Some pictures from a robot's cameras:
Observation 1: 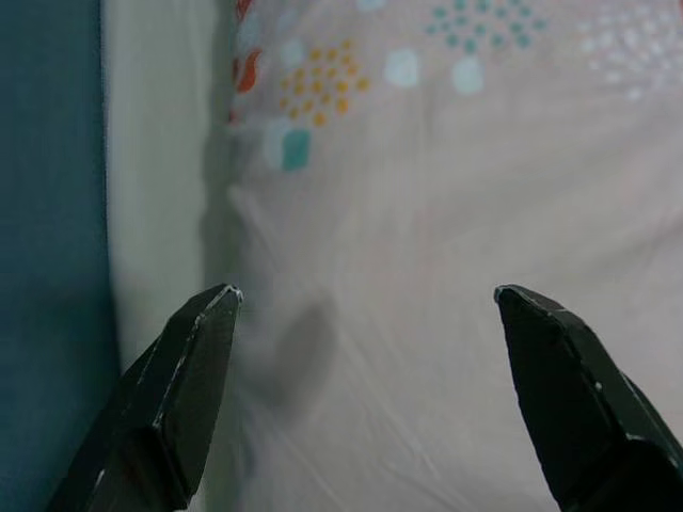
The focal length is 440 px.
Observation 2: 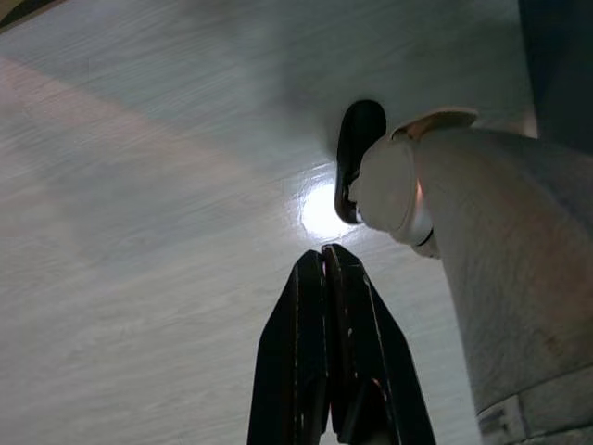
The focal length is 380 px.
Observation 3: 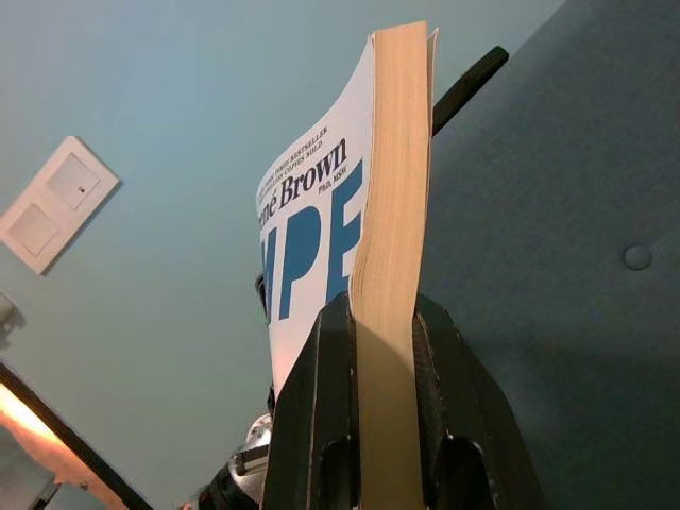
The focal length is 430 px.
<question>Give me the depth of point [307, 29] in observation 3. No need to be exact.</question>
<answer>Point [307, 29] in observation 3 has a depth from the camera of 51 centimeters.</answer>
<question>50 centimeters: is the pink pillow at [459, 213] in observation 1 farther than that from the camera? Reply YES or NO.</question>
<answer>NO</answer>
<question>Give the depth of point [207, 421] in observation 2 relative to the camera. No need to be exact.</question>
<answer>The depth of point [207, 421] in observation 2 is 74 centimeters.</answer>
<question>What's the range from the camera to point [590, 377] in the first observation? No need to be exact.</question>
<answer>Seen from the camera, point [590, 377] in the first observation lies at a depth of 7 centimeters.</answer>
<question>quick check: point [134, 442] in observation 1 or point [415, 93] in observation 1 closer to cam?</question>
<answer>Depth-wise, of point [134, 442] in observation 1 and point [415, 93] in observation 1, the nearer is point [134, 442] in observation 1.</answer>
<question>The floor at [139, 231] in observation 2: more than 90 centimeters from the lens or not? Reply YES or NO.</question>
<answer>NO</answer>
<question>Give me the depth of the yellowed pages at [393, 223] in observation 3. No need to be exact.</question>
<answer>The yellowed pages at [393, 223] in observation 3 has a depth from the camera of 10 centimeters.</answer>
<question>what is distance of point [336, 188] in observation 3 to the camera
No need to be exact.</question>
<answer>The z-distance from the camera to point [336, 188] in observation 3 is 15 centimeters.</answer>
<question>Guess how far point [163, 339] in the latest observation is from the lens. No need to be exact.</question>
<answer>Point [163, 339] in the latest observation has a depth from the camera of 58 centimeters.</answer>
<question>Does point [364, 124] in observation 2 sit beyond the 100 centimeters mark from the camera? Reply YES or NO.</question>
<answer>NO</answer>
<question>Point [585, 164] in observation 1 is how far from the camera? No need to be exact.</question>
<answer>Point [585, 164] in observation 1 has a depth from the camera of 25 centimeters.</answer>
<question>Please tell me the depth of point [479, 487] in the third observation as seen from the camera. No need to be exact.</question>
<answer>The distance between the lens and point [479, 487] in the third observation is 6 centimeters.</answer>
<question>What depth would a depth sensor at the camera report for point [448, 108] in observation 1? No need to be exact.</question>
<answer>From the look of it, point [448, 108] in observation 1 is 25 centimeters from the camera.</answer>
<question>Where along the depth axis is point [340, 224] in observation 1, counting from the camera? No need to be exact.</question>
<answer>Point [340, 224] in observation 1 sits 22 centimeters from the camera.</answer>
